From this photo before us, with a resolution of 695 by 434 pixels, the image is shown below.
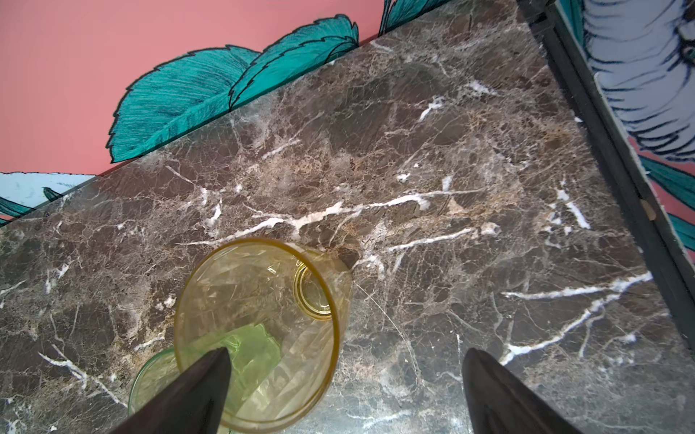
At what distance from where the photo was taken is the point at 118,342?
0.286 meters

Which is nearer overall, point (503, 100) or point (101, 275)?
point (503, 100)

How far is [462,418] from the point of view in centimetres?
22.1

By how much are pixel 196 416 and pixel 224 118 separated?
0.939 feet

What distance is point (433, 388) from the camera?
0.745 feet

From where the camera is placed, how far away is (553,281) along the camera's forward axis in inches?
8.56

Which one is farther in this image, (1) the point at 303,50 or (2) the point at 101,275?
(2) the point at 101,275

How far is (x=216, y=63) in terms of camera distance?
245 millimetres

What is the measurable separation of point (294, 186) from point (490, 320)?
0.227 meters

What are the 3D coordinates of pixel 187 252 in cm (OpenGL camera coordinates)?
(-18.0, -3.0, -28.0)

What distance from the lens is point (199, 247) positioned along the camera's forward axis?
0.278m

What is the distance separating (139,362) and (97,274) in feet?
0.379

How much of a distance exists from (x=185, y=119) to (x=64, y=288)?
0.250 m

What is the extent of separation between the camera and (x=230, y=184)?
0.910 feet

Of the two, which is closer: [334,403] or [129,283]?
[334,403]

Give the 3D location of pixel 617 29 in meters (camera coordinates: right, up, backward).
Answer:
(0.267, 0.180, -0.239)

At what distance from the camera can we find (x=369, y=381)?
9.32 inches
